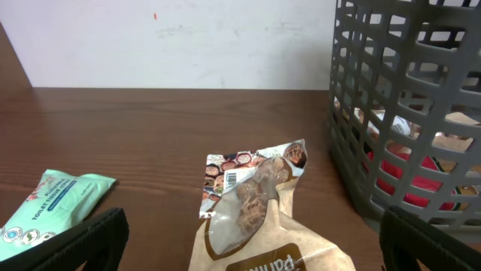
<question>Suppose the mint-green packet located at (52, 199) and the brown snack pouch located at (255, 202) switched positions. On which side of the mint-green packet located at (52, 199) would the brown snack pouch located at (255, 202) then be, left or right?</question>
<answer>left</answer>
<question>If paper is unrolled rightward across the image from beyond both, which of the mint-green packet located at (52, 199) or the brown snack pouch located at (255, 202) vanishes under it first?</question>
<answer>the mint-green packet</answer>
